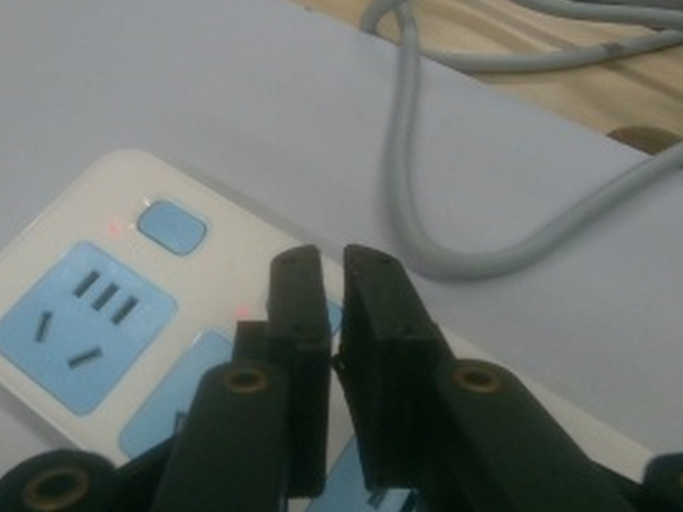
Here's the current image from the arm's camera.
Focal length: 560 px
Q: Which sits further from the lens, the pale blue switch button near (x=172, y=225) or the point at (x=312, y=90)?
A: point at (x=312, y=90)
Q: Determine the distance from the white power strip near (x=49, y=319) to the pale blue switch button near (x=172, y=225). In cm, please. Leave out the unit.
A: 4
Q: What's the z-distance of the white power strip near (x=49, y=319) from the camera (cm)? Leave out the unit.
A: 13
